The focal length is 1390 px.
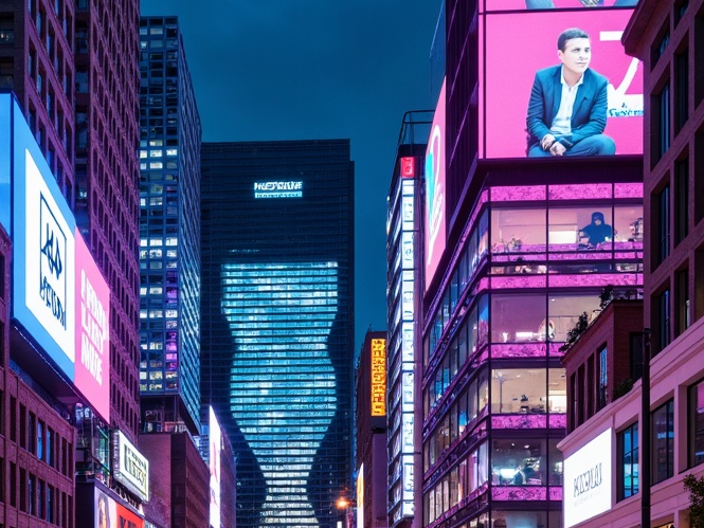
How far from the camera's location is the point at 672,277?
53.0m

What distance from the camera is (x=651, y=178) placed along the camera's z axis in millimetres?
56685

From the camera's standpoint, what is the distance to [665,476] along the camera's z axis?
175ft

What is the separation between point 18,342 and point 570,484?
3185 cm

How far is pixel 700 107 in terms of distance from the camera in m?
48.8

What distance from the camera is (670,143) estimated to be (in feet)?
177

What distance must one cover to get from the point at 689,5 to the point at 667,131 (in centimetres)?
622

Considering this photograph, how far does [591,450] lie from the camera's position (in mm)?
67459

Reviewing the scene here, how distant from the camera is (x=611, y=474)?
62232mm

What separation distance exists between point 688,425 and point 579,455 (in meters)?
21.4

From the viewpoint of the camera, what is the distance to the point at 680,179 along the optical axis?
52.7 m

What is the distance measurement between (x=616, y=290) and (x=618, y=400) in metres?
5.86

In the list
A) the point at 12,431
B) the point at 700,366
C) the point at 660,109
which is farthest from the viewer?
the point at 12,431

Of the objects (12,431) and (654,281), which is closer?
(654,281)

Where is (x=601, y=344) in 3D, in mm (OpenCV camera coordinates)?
(11494, 3712, 64779)

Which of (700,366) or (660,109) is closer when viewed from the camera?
(700,366)

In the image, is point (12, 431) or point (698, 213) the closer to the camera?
point (698, 213)

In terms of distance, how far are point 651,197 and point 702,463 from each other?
12.9 metres

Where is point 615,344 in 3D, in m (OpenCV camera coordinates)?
(11.43, 3.50, 61.08)

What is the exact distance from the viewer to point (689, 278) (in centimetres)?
5013

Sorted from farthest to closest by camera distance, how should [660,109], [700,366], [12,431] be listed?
[12,431] → [660,109] → [700,366]

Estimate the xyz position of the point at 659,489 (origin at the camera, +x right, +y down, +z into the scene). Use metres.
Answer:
(11.67, 8.59, 53.64)

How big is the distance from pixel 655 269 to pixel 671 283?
255 centimetres
